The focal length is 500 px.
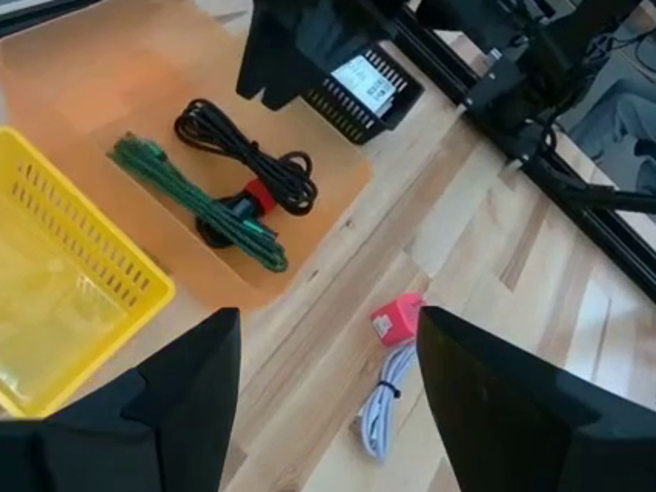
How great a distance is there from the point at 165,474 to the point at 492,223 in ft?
1.99

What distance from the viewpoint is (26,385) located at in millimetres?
284

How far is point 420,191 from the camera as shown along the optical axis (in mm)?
579

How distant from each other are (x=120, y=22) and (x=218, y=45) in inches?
3.37

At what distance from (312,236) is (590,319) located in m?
0.39

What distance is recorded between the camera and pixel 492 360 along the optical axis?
8.0cm

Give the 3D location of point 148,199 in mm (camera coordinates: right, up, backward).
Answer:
(-119, 31, -322)

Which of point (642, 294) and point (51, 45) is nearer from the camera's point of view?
point (51, 45)

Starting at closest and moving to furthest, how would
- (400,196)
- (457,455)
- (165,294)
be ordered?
(457,455)
(165,294)
(400,196)

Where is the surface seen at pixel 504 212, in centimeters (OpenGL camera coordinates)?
(22.3, 4.2, -65.1)

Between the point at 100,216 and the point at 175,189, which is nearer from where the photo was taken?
the point at 100,216

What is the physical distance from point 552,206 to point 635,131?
1790mm

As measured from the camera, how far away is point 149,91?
439 millimetres

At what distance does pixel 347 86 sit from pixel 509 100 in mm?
276

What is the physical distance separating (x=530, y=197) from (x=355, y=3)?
0.52m

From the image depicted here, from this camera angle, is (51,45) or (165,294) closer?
(165,294)

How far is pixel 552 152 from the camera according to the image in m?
0.75

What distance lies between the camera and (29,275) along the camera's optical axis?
313mm

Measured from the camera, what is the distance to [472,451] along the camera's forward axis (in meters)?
0.08

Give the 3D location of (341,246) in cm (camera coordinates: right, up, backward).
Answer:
(1.2, -0.1, -47.5)

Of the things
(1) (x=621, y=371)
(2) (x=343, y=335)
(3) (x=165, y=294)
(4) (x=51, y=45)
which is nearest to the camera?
(3) (x=165, y=294)

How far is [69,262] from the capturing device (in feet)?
1.08

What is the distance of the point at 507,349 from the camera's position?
0.09m
